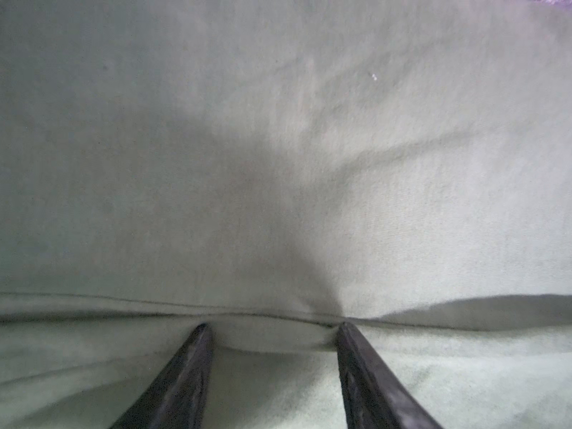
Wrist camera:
Using the camera on the wrist, should the hand be nudged up or down to point right at the cloth seen at column 269, row 169?
Answer:
Up.
Give the depth of the cloth seen at column 269, row 169 relative to the camera.
Answer:
About 3.9 inches.
